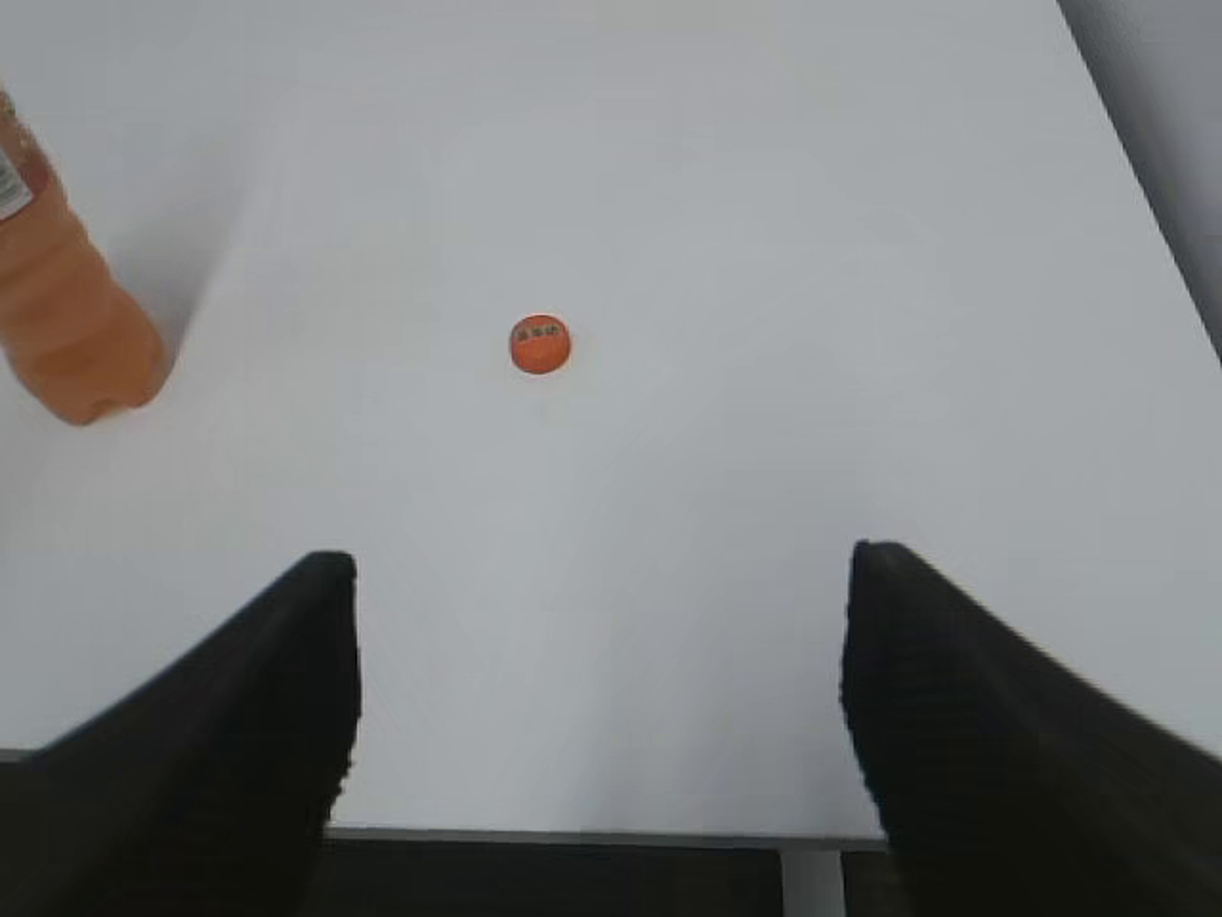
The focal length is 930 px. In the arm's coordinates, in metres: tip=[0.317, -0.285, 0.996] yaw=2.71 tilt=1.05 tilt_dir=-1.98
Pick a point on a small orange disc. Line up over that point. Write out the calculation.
Small orange disc: pixel (541, 342)
Going straight down, the gripper lands at: (627, 915)
Gap right in the image: about -0.033 m
Gap up in the image: about 0.244 m
Image right, in the arm's axes = (cos(yaw), sin(yaw)) = (cos(2.71), sin(2.71)) = (-0.908, 0.418)
Image up, in the arm's axes = (-sin(yaw), cos(yaw)) = (-0.418, -0.908)
Move = gap right * image right + gap up * image up = -0.033 * (-0.908, 0.418) + 0.244 * (-0.418, -0.908) = (-0.072, -0.235) m
Goal = tip + move = (0.317, -0.285) + (-0.072, -0.235) = (0.245, -0.520) m
Distance to move = sqrt((-0.072)^2 + (-0.235)^2) = 0.246 m
Already lined up (within 0.02 m)? 0.246 >= 0.02, so no
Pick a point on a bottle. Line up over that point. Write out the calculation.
Bottle: pixel (79, 339)
Going straight down, the gripper lands at: (627, 915)
Gap right in the image: about -0.235 m
Gap up in the image: about 0.230 m
Image right, in the arm's axes = (cos(yaw), sin(yaw)) = (cos(2.71), sin(2.71)) = (-0.908, 0.418)
Image up, in the arm's axes = (-sin(yaw), cos(yaw)) = (-0.418, -0.908)
Move = gap right * image right + gap up * image up = -0.235 * (-0.908, 0.418) + 0.230 * (-0.418, -0.908) = (0.117, -0.307) m
Goal = tip + move = (0.317, -0.285) + (0.117, -0.307) = (0.434, -0.592) m
Distance to move = sqrt(0.117^2 + (-0.307)^2) = 0.329 m
Already lined up (within 0.02 m)? 0.329 >= 0.02, so no
